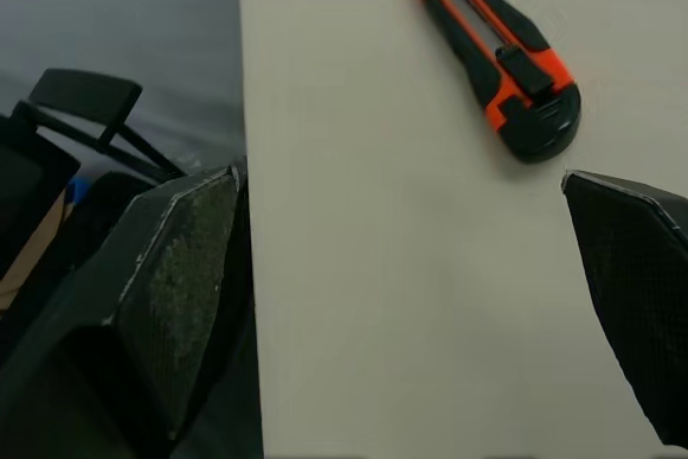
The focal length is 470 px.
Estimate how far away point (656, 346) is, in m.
0.068
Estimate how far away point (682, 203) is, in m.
0.071
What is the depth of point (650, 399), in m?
0.070
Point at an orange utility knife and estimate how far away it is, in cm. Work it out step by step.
Location: (523, 87)
Edge pixels: (464, 65), (535, 26)
Span in the image = sqrt((535 - 464)^2 + (65 - 26)^2) = 81 px
Physical span ≈ 3.8 cm
Depth = focal length * physical span / span in the image = 470 * 3.8 / 81 = 22.0 cm
